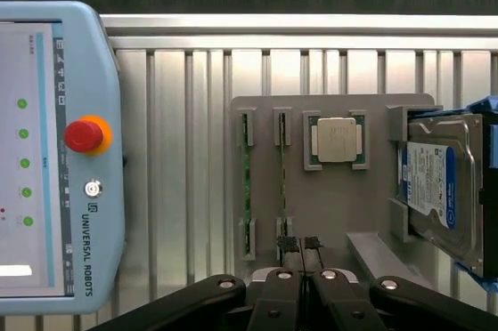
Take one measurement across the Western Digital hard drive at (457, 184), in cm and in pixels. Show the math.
Real size: about 10.1 cm
Edges: (457, 114), (458, 262)
Size in the image = sqrt((458 - 457)^2 + (262 - 114)^2) = 148 px
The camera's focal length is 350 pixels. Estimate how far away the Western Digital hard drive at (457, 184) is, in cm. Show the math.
Depth = focal length * real size / size in the image = 350 * 10.1 / 148 = 23.9 cm
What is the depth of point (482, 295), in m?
0.371
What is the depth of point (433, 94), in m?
0.365
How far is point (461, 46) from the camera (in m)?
0.365
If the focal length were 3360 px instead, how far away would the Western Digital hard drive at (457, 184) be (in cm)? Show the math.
Depth = focal length * real size / size in the image = 3360 * 10.1 / 148 = 229.3 cm
